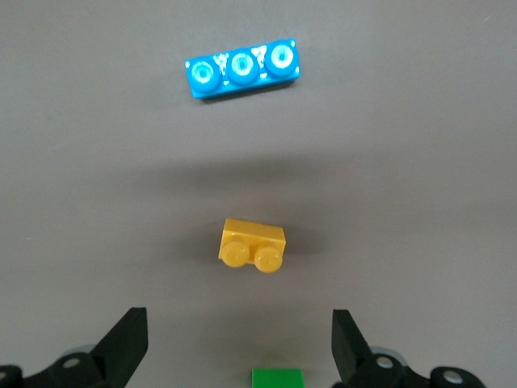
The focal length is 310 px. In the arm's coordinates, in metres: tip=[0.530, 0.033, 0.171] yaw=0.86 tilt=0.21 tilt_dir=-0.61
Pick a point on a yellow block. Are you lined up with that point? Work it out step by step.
Yellow block: at (248, 242)
Where the gripper would land: (247, 207)
Offset right in the picture ≈ 0.002 m
Offset up in the picture ≈ -0.024 m
Picture right, in the arm's axes = (cos(yaw), sin(yaw)) = (cos(0.86), sin(0.86)) = (0.652, 0.758)
Picture up, in the arm's axes = (-sin(yaw), cos(yaw)) = (-0.758, 0.652)
Move = offset right × picture right + offset up × picture up = 0.002 × (0.652, 0.758) + (-0.024) × (-0.758, 0.652) = (0.019, -0.014) m
Goal = tip + move = (0.530, 0.033) + (0.019, -0.014) = (0.549, 0.019) m
Length of the move = √(0.019² + (-0.014)²) = 0.024 m
Lined up (within 0.02 m)? 0.024 ≥ 0.02, so no
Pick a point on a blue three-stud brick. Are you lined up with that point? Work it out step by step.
Blue three-stud brick: at (243, 69)
Where the gripper would land: (247, 207)
Offset right in the picture ≈ 0.002 m
Offset up in the picture ≈ 0.132 m
Picture right, in the arm's axes = (cos(yaw), sin(yaw)) = (cos(0.86), sin(0.86)) = (0.652, 0.758)
Picture up, in the arm's axes = (-sin(yaw), cos(yaw)) = (-0.758, 0.652)
Move = offset right × picture right + offset up × picture up = 0.002 × (0.652, 0.758) + 0.132 × (-0.758, 0.652) = (-0.099, 0.088) m
Goal = tip + move = (0.530, 0.033) + (-0.099, 0.088) = (0.431, 0.121) m
Length of the move = √((-0.099)² + 0.088²) = 0.132 m
Lined up (within 0.02 m)? 0.132 ≥ 0.02, so no
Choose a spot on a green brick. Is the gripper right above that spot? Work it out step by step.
Green brick: at (273, 375)
Where the gripper would land: (247, 207)
Offset right in the picture ≈ 0.026 m
Offset up in the picture ≈ -0.216 m
Picture right, in the arm's axes = (cos(yaw), sin(yaw)) = (cos(0.86), sin(0.86)) = (0.652, 0.758)
Picture up, in the arm's axes = (-sin(yaw), cos(yaw)) = (-0.758, 0.652)
Move = offset right × picture right + offset up × picture up = 0.026 × (0.652, 0.758) + (-0.216) × (-0.758, 0.652) = (0.181, -0.121) m
Goal = tip + move = (0.530, 0.033) + (0.181, -0.121) = (0.711, -0.088) m
Length of the move = √(0.181² + (-0.121)²) = 0.218 m
Lined up (within 0.02 m)? 0.218 ≥ 0.02, so no
